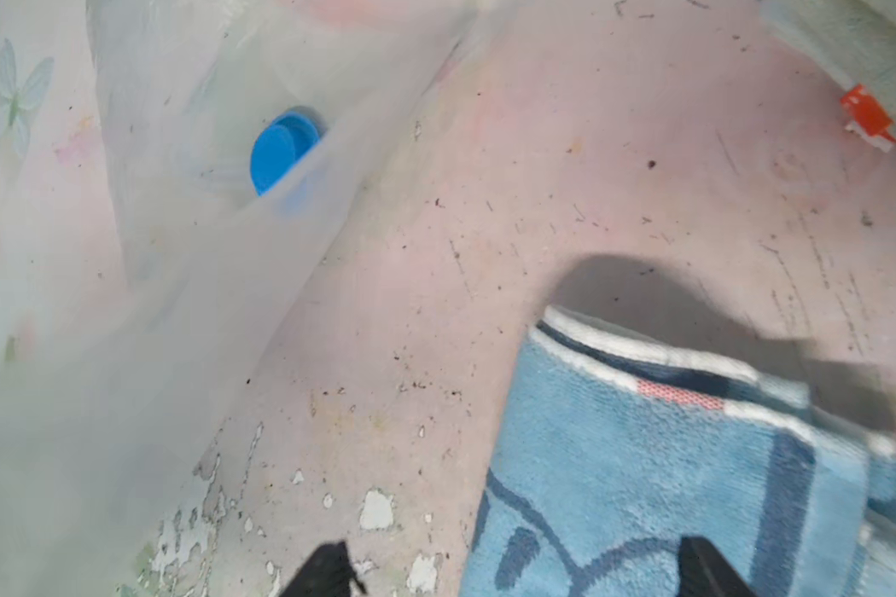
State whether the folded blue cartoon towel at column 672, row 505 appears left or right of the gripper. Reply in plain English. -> Right!
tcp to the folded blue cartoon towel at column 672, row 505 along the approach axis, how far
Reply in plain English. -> About 0.070 meters.
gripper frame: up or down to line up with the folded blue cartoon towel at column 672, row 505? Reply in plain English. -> Go down.
